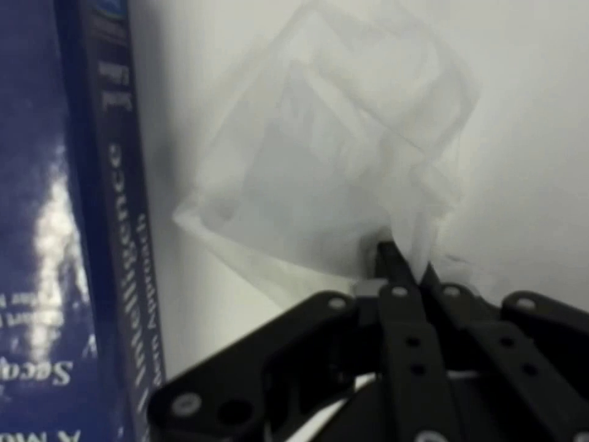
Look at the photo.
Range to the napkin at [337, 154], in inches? 6.6
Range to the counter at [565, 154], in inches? 6.7
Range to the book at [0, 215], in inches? 4.9
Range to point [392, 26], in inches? 6.2
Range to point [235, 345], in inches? 4.1
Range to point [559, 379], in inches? 3.3
